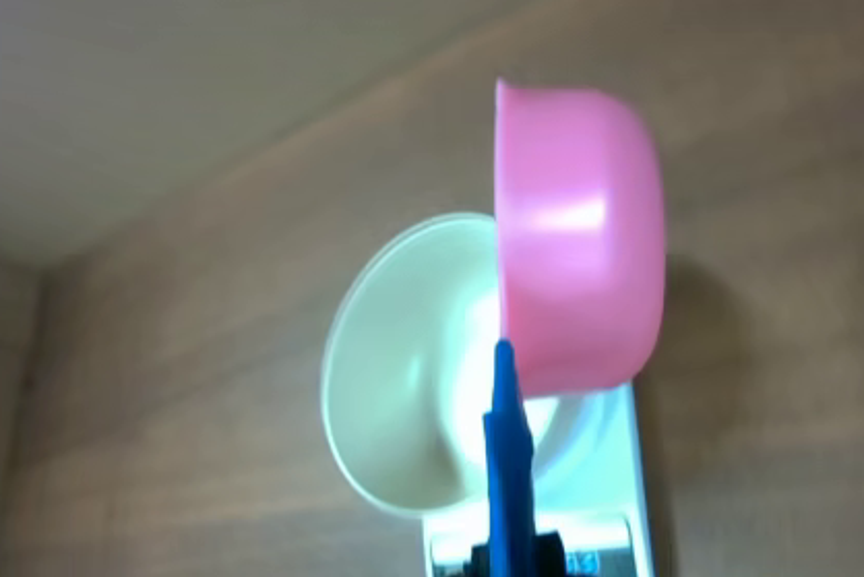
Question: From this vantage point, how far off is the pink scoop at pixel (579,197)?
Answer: 14cm from the camera.

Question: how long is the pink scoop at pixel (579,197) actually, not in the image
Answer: I'd say 7cm.

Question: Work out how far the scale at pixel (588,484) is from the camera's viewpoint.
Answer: Its depth is about 39cm.

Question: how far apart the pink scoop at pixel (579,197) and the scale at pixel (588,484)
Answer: Approximately 27cm.

